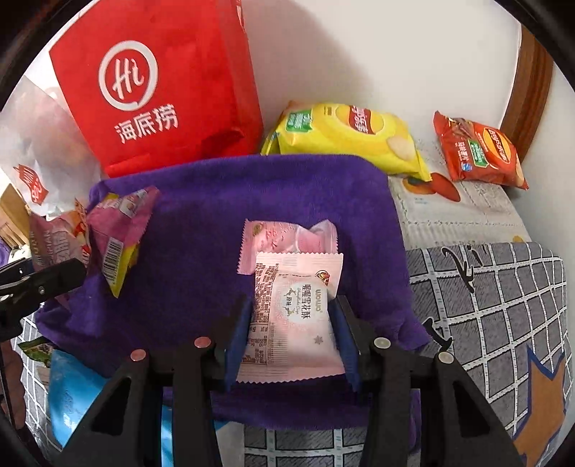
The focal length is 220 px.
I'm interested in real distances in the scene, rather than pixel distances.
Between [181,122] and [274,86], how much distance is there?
149mm

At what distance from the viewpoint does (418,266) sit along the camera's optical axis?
6.13 inches

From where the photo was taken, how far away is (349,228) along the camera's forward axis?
0.17 metres

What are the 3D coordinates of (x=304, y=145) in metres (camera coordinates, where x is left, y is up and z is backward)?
(-0.013, 0.100, -0.209)

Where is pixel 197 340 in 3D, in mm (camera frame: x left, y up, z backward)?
(38, -38, -76)

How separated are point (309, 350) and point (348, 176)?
0.15 metres

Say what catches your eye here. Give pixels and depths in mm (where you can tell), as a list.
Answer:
- grey checked cloth [503,305]
- red chips bag [478,151]
- yellow chips bag [352,137]: 211 mm
- printed paper [456,212]: 195 mm
- pale pink pastry packet [295,316]: 102 mm

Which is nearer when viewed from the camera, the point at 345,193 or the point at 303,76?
the point at 345,193

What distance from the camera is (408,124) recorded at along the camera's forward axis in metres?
0.28

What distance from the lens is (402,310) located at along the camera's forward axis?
10.8 centimetres

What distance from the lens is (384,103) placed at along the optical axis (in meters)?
0.26

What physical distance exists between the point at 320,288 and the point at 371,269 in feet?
0.15

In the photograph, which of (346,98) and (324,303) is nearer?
(324,303)

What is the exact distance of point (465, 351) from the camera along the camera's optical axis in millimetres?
114

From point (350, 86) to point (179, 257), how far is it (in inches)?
12.03

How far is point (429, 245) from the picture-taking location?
16.8 centimetres

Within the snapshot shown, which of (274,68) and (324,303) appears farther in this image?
(274,68)

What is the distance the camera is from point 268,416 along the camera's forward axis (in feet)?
0.28
